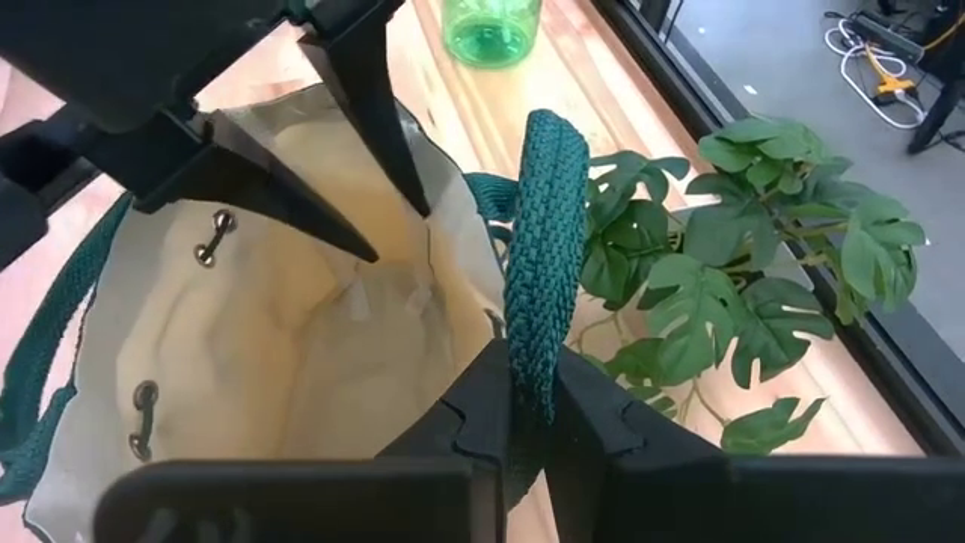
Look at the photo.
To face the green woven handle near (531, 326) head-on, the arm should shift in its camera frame up.
